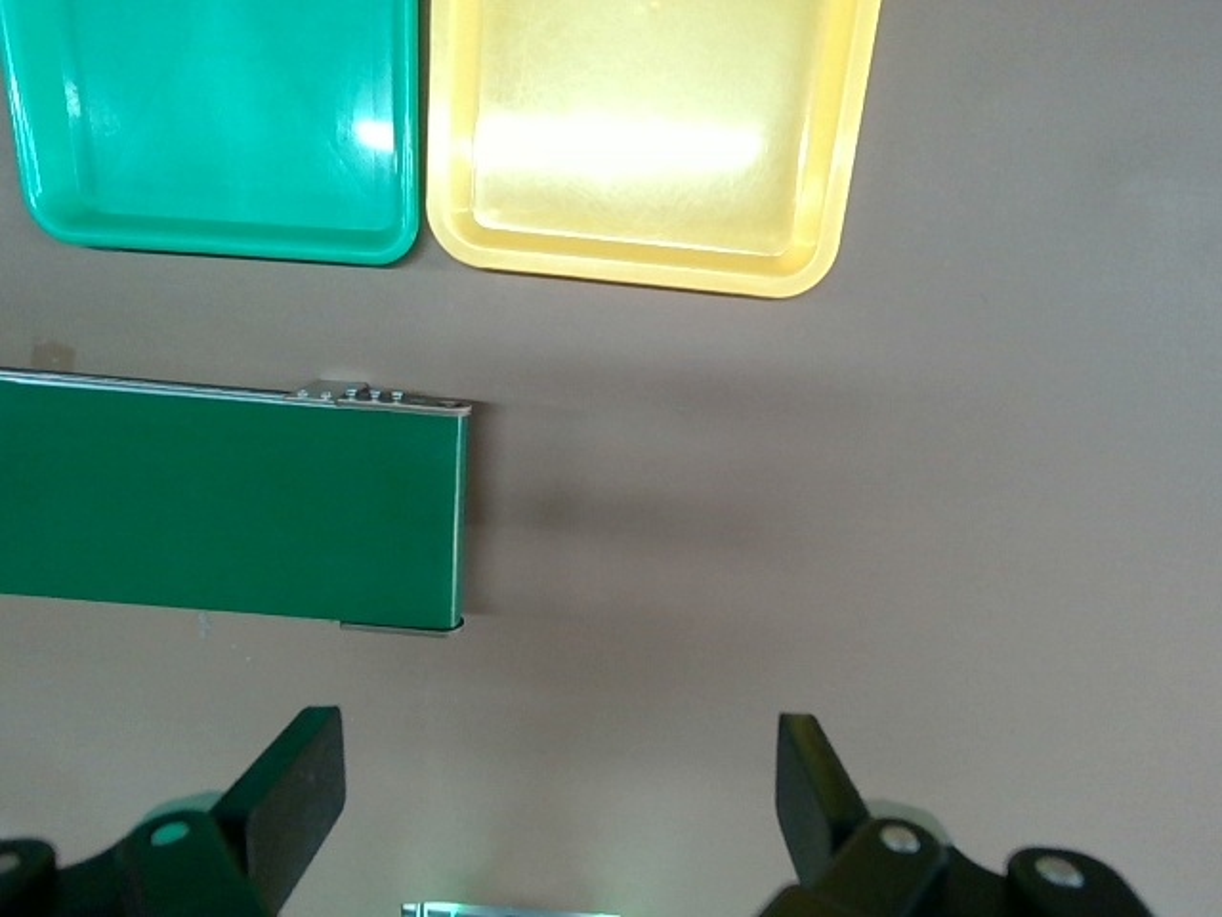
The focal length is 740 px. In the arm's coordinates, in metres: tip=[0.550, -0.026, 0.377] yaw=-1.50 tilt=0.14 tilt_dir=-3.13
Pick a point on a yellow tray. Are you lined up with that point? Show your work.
Yellow tray: at (650, 266)
Going straight down, the gripper lands at: (599, 413)
Offset right in the image ≈ 0.035 m
Offset up in the image ≈ 0.103 m
Image right, in the arm's axes = (cos(yaw), sin(yaw)) = (cos(-1.50), sin(-1.50)) = (0.071, -0.997)
Image up, in the arm's axes = (-sin(yaw), cos(yaw)) = (0.997, 0.071)
Move = offset right × image right + offset up × image up = 0.035 × (0.071, -0.997) + 0.103 × (0.997, 0.071) = (0.105, -0.028) m
Goal = tip + move = (0.550, -0.026) + (0.105, -0.028) = (0.655, -0.054) m
Distance to move = √(0.105² + (-0.028)²) = 0.109 m
Lined up (within 0.02 m)? 0.109 ≥ 0.02, so no
